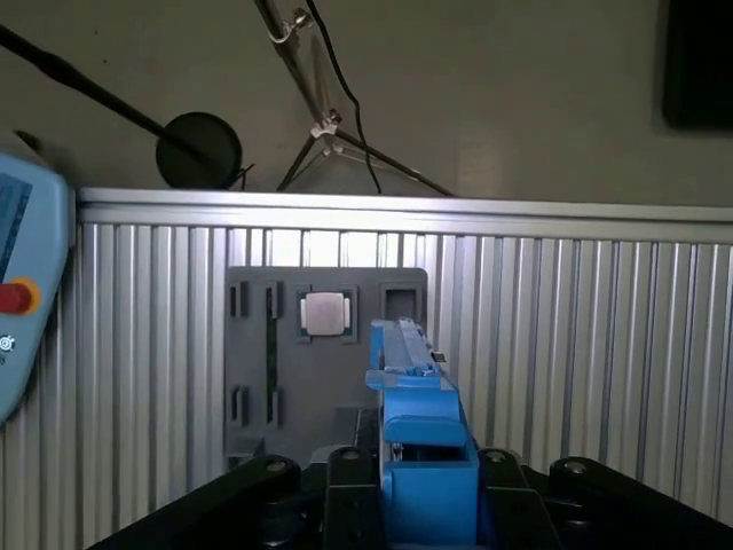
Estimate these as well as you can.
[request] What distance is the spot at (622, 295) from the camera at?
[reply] Roughly 461 mm
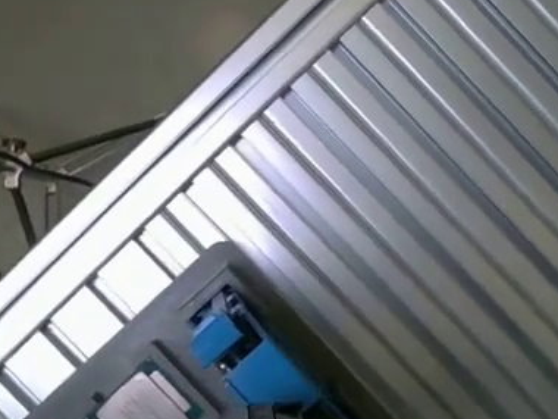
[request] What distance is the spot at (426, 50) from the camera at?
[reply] Roughly 354 mm
